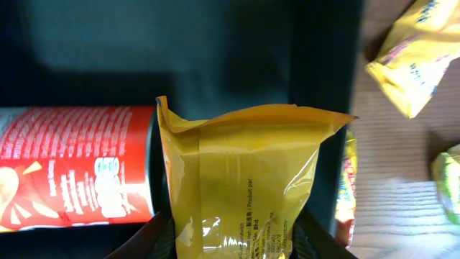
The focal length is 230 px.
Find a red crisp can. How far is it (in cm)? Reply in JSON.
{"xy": [75, 148], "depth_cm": 10.7}
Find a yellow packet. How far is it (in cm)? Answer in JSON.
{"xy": [420, 47], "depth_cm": 15.1}
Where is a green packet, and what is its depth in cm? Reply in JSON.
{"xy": [446, 164], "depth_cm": 18.2}
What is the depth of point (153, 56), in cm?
15.7
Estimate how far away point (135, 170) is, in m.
0.108
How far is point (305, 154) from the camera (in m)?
0.069
